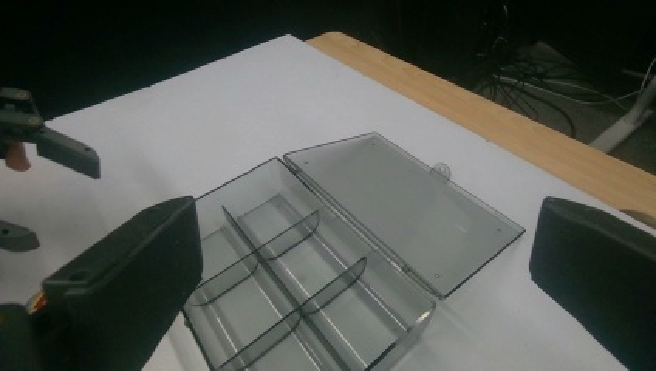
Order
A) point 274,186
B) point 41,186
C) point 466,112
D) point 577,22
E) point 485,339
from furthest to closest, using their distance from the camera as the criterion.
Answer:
point 577,22, point 466,112, point 41,186, point 274,186, point 485,339

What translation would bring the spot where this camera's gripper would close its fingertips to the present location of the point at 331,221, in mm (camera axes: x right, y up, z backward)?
(-5, -23, -157)

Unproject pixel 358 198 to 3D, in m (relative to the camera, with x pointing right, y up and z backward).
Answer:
(0.029, -0.013, -0.321)

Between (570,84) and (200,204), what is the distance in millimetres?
1954

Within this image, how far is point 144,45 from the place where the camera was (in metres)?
0.59

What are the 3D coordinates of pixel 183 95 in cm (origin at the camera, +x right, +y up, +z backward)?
(-20.3, 12.7, -47.1)

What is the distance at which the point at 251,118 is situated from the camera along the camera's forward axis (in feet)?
1.39

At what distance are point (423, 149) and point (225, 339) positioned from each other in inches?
10.35

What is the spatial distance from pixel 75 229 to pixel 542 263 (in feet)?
1.22

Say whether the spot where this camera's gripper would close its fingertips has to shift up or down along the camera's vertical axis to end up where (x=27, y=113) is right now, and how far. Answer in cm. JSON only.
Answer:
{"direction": "up", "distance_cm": 5.5}

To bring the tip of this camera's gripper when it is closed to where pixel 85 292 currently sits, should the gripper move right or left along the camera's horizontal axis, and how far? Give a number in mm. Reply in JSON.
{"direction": "left", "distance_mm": 46}

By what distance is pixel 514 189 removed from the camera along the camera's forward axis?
1.045 ft

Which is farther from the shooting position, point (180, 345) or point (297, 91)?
point (297, 91)

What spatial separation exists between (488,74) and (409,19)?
0.54 meters

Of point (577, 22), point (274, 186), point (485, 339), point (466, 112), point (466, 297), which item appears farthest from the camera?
point (577, 22)

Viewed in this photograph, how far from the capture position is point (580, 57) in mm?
1466

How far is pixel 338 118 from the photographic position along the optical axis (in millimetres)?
412

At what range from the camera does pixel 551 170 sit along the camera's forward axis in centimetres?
35.8

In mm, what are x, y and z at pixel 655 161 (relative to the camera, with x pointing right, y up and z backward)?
(1234, 89, -1261)

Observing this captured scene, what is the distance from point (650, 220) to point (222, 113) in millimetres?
467

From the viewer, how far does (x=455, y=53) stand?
1478 mm

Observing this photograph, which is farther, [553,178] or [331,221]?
[553,178]

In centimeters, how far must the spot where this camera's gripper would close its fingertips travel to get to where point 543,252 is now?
5.5

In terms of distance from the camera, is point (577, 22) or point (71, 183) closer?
point (71, 183)

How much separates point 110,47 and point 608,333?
2.286 ft

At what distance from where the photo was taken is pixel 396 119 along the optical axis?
40.3 centimetres

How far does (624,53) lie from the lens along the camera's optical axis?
1.31 m
